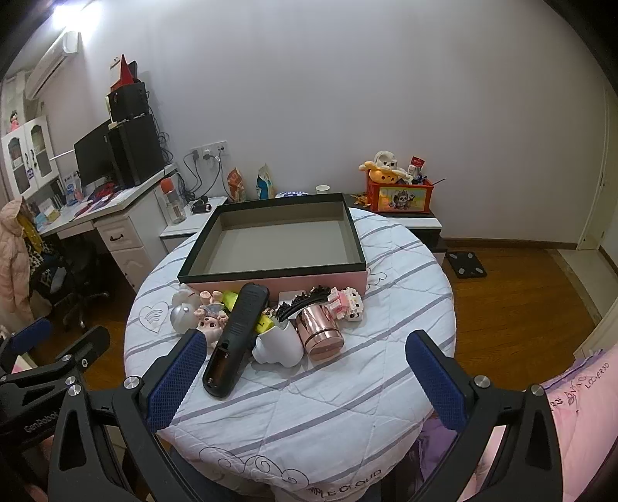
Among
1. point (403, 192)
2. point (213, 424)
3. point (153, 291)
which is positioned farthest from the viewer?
point (403, 192)

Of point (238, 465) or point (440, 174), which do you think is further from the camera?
point (440, 174)

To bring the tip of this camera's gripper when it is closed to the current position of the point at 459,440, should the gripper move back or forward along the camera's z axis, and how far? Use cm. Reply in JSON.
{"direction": "back", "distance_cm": 8.8}

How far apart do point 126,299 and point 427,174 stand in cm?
221.8

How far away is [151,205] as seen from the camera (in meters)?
1.058

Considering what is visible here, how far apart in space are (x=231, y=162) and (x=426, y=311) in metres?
1.313

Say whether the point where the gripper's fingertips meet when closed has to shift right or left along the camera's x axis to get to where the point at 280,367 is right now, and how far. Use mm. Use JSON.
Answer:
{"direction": "left", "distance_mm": 31}

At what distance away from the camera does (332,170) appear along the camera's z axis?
127.8cm

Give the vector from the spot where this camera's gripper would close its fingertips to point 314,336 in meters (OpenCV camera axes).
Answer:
(0.009, 0.044, 0.133)

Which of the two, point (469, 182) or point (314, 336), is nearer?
point (314, 336)

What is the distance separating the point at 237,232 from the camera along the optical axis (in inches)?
19.97

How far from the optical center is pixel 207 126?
3.658ft

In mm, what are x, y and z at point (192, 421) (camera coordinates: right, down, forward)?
(-131, 183, 212)

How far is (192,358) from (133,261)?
131.6 cm

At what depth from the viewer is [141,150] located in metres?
0.956

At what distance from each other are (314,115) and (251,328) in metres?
1.190

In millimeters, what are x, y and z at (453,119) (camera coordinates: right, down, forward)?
(851, -835, 979)

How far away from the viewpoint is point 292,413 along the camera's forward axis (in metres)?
0.221

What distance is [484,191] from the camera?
4.023 feet

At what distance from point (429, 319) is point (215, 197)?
1425 mm

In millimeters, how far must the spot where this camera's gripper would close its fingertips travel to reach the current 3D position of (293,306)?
164

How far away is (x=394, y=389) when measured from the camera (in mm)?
229

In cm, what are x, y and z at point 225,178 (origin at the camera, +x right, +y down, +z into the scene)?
(-48.0, -52.7, 132.4)

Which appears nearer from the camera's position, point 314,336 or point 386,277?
point 314,336

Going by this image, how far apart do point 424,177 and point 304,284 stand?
1100 millimetres

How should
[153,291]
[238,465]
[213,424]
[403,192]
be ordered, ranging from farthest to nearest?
[403,192] > [153,291] > [213,424] > [238,465]

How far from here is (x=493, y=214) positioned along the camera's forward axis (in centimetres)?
132.3
